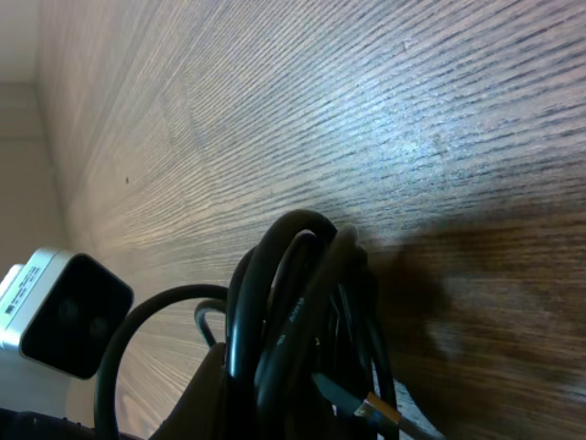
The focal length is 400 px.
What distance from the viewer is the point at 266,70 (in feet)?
0.579

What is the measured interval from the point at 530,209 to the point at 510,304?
1.09 inches

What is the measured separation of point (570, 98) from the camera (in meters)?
0.096

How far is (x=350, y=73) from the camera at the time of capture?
0.464 feet

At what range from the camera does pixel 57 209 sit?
29.20 inches

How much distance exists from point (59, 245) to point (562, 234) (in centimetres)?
82.5

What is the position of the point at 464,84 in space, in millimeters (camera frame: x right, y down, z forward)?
(47, -37, 113)

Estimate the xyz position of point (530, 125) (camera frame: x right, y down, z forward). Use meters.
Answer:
(0.058, -0.023, 0.103)

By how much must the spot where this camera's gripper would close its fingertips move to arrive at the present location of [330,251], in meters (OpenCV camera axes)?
(0.018, -0.027, 0.003)

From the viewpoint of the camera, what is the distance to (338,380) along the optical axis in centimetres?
13.1

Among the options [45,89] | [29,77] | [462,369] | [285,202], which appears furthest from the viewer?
[29,77]

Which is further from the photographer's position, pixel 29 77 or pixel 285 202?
pixel 29 77

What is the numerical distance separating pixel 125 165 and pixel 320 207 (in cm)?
26.7

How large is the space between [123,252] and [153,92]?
217mm

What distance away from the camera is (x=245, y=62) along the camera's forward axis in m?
0.187

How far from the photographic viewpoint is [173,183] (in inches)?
11.06

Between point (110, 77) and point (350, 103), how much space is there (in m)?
0.295

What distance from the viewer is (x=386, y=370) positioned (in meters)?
0.134

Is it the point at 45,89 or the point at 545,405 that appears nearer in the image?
the point at 545,405

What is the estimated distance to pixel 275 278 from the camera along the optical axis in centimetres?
9.3

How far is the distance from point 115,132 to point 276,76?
0.259 meters

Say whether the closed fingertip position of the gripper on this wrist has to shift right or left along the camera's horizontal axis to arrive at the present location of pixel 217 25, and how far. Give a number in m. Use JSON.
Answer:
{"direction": "left", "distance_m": 0.030}

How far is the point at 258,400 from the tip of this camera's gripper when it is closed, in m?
0.022

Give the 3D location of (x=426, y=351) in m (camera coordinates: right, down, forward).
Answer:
(0.045, 0.045, 0.140)

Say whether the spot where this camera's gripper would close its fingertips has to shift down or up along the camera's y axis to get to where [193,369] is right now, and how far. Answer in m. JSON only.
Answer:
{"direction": "down", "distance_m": 0.090}

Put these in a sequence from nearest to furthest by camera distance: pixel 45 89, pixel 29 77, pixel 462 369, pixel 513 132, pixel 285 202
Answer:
1. pixel 513 132
2. pixel 462 369
3. pixel 285 202
4. pixel 45 89
5. pixel 29 77
